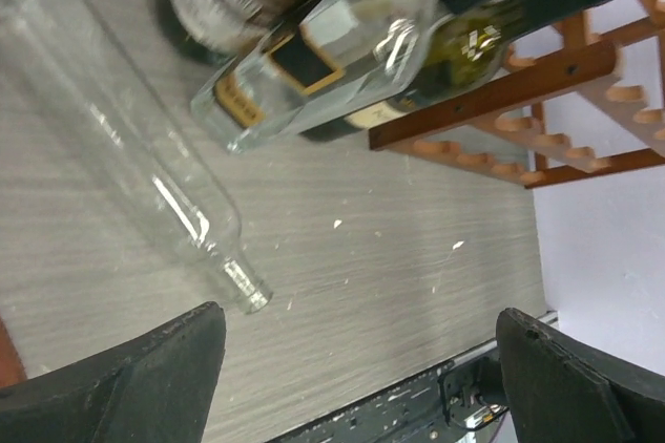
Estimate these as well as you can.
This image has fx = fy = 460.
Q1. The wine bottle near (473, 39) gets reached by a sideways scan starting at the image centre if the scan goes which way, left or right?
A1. right

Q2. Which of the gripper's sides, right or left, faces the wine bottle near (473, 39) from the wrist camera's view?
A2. right

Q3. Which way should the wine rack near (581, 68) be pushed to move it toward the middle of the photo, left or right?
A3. left

